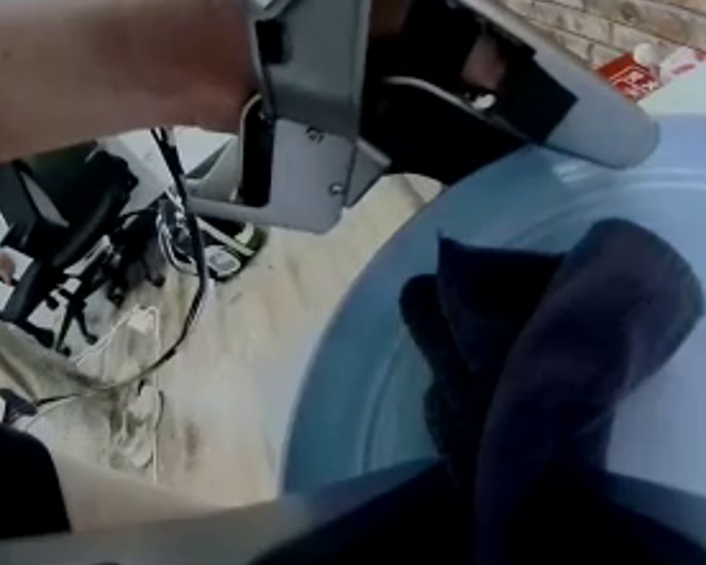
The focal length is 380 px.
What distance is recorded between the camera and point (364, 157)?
0.128 meters

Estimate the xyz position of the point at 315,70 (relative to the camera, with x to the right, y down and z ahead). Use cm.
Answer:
(-1.1, -4.8, 8.5)

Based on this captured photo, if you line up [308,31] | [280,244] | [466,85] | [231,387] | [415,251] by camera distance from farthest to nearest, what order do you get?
[280,244]
[231,387]
[415,251]
[466,85]
[308,31]

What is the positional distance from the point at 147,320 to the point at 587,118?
7.960 ft

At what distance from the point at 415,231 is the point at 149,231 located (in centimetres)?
289.1

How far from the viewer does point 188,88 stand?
0.371 ft

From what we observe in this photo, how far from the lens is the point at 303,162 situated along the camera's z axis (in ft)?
0.410

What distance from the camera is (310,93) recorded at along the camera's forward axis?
8.9cm

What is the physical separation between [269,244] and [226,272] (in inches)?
8.80

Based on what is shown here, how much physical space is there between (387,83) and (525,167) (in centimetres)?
6.8

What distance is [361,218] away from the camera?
1.485m

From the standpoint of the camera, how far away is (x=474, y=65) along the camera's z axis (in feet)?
0.325

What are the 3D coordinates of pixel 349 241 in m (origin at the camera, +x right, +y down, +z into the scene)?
(-0.017, -0.151, 1.462)

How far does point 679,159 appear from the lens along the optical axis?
112mm

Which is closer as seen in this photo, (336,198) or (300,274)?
(336,198)

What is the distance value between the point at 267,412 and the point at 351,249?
634 millimetres

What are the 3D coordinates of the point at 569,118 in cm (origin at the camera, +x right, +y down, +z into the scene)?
(6.7, -5.4, 10.5)

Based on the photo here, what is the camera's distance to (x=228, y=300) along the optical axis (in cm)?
171.2

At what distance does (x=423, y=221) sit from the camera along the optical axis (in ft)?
0.507

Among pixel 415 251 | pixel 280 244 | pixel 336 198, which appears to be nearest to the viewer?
pixel 336 198

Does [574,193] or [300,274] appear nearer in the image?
[574,193]

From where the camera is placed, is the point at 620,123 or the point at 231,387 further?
the point at 231,387
